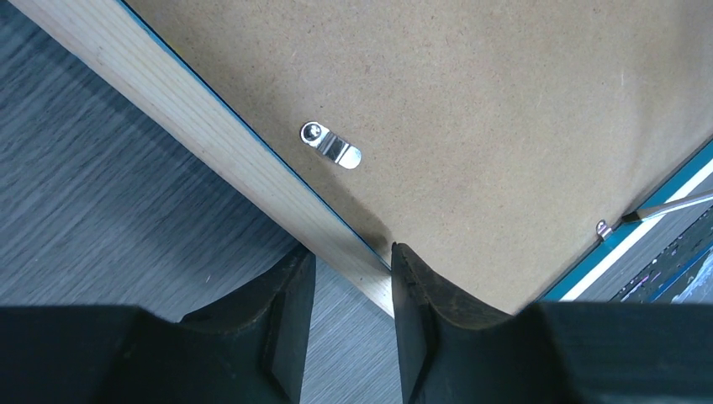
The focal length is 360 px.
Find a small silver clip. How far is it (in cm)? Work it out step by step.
Pixel: (320, 138)
Edges: (302, 126), (358, 163)
Span in the image = √((358 - 302)² + (163 - 126)²) = 67 px
Real span ≈ 2.5 cm
Depth = focal length · real span / span in the image = 360 · 2.5 / 67 = 13.4 cm
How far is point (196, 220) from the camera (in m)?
0.124
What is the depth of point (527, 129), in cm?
16.0
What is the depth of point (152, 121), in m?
0.105
